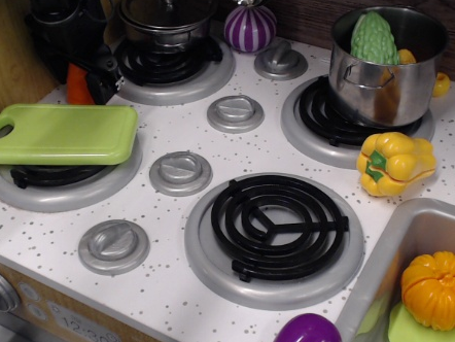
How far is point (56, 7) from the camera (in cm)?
48.9
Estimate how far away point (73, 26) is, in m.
0.51
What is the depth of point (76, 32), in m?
0.52
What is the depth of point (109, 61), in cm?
52.6
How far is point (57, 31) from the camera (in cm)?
51.0
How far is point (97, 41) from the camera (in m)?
0.54
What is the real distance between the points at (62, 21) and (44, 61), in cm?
8.6
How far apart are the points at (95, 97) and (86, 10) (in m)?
0.08
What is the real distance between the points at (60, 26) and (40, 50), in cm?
6.6
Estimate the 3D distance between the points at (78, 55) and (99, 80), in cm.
2.7
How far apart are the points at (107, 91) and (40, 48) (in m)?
0.07
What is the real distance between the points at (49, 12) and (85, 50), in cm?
4.8
